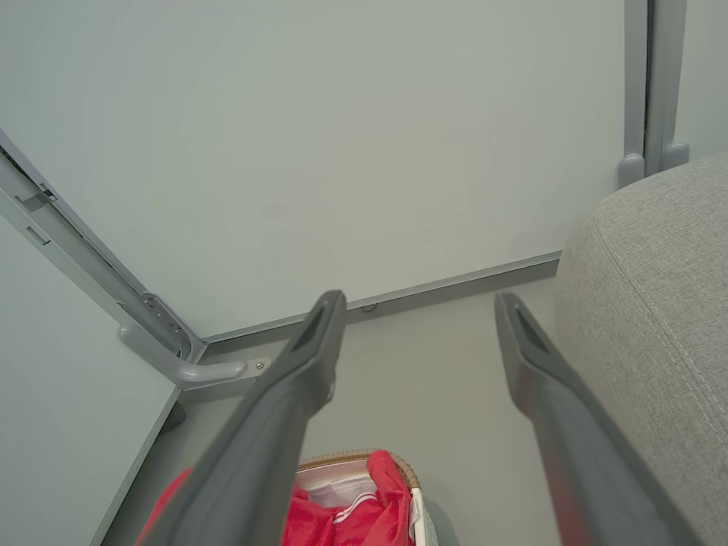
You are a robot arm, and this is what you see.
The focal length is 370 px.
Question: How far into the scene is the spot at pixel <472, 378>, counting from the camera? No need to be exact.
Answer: 62 centimetres

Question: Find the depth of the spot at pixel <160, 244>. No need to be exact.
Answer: 75 centimetres

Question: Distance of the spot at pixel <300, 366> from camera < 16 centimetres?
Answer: yes

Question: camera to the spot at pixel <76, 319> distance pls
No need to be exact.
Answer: 66 centimetres

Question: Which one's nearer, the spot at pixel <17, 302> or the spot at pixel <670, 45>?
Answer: the spot at pixel <670, 45>

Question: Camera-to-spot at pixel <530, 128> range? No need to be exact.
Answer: 54 centimetres

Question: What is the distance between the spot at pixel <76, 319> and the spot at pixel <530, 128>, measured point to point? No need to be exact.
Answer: 79 centimetres

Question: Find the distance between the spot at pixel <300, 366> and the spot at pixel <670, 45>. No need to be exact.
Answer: 65 centimetres

